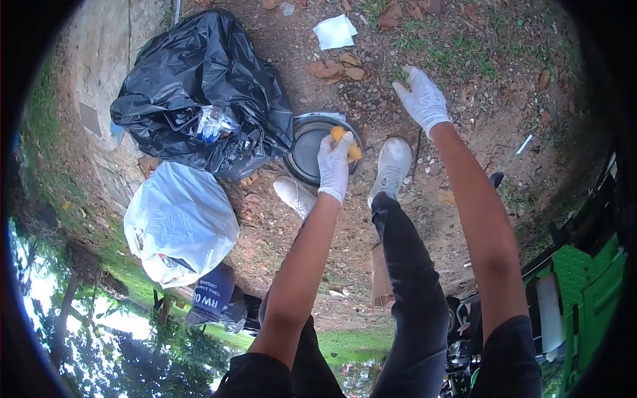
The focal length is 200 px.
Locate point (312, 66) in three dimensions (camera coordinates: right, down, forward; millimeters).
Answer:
(-26, -395, 486)

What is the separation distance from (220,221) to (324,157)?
0.576 m

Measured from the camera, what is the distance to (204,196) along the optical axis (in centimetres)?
71.7

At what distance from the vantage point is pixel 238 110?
461 mm

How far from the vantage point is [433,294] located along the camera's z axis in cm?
33.7

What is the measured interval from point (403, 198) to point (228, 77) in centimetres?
73.0

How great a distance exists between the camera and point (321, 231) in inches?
14.80

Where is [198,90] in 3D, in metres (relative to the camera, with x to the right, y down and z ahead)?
(-0.335, -0.312, 0.418)

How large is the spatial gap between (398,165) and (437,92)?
1.040ft

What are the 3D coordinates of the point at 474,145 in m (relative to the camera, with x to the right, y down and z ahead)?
(0.548, -0.212, 0.556)

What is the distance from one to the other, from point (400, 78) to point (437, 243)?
85.4cm

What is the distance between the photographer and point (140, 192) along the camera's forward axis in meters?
0.634

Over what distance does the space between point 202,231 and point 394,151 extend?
2.427 ft

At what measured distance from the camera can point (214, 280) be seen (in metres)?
1.424

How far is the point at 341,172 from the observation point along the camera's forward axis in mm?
396

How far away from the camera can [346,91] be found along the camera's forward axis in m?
0.531

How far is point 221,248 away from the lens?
31.03 inches

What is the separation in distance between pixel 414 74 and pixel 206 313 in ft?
6.197

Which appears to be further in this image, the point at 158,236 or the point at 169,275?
the point at 169,275
